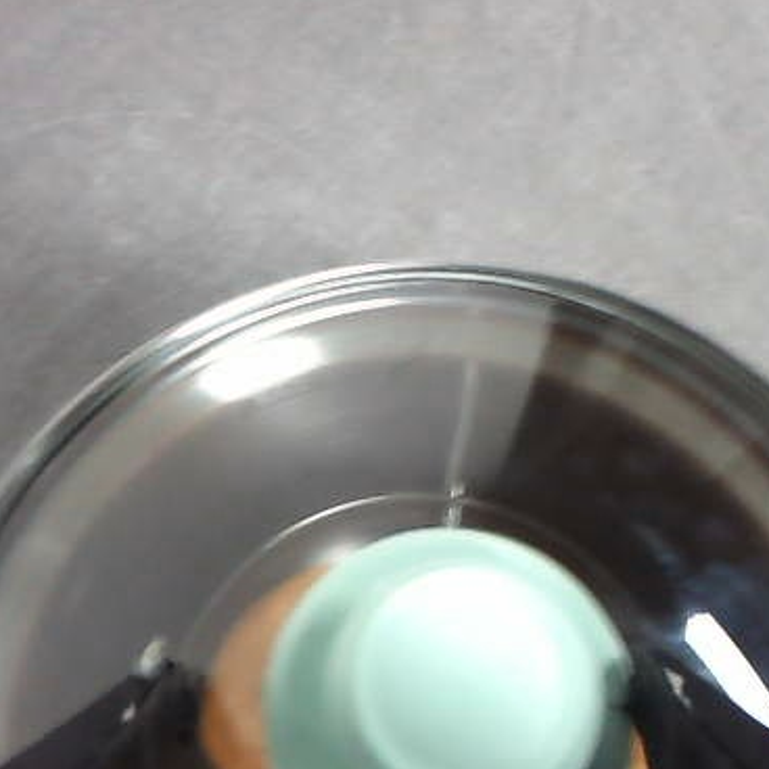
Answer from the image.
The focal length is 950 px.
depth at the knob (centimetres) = 10.7
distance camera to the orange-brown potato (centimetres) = 16.7
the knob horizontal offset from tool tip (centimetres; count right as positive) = +0.3
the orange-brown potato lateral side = left
